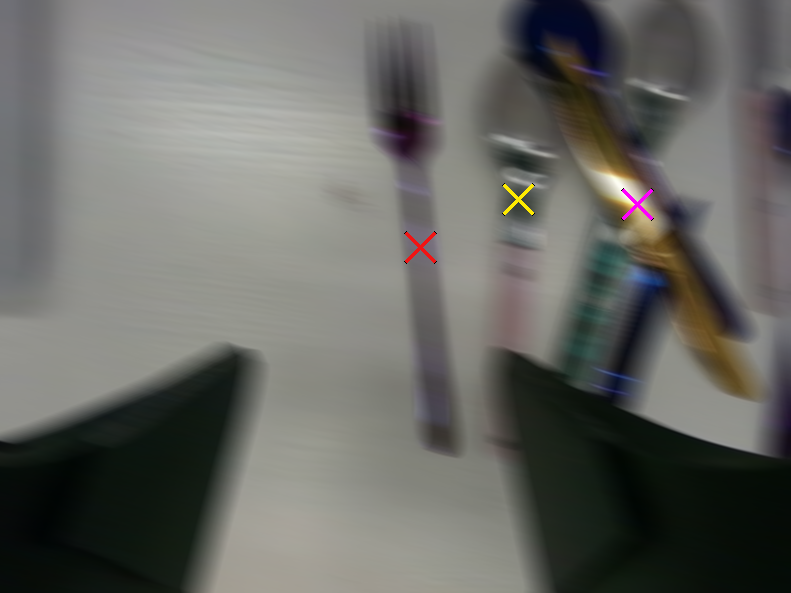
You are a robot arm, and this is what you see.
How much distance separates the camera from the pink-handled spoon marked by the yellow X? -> 9.2 inches
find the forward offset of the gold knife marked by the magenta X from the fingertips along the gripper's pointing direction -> 4.1 inches
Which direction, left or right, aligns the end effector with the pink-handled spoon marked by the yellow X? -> Right
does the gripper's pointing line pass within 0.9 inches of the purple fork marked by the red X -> No
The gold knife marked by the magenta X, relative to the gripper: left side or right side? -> Right
